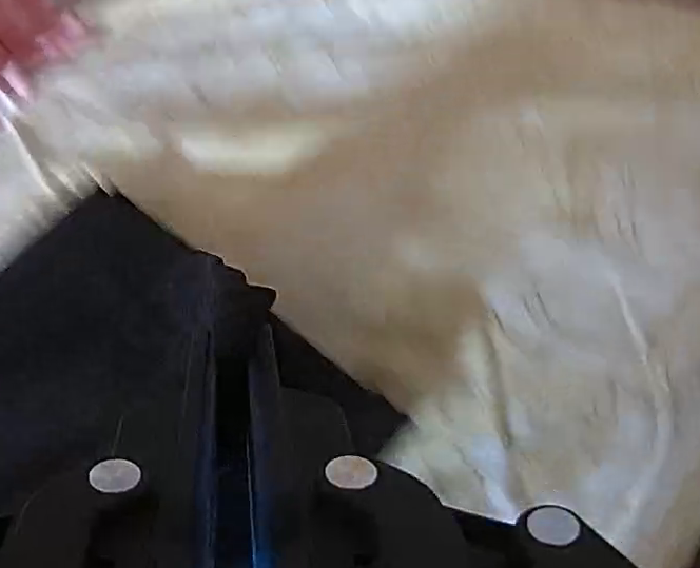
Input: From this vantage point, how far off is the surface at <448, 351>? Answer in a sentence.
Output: Measured from the camera, the surface at <448, 351> is 155 mm away.
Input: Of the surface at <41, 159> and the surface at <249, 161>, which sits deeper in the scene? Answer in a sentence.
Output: Of the surface at <41, 159> and the surface at <249, 161>, the one with the larger depth is the surface at <41, 159>.
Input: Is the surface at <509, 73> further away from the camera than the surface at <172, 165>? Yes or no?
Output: no
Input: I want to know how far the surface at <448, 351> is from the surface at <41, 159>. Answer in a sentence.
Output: From the surface at <448, 351> to the surface at <41, 159> it is 253 mm.
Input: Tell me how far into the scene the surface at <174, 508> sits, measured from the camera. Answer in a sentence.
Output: The surface at <174, 508> sits 74 mm from the camera.
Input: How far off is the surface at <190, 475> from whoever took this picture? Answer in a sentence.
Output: From where the picture was taken, the surface at <190, 475> is about 79 mm away.
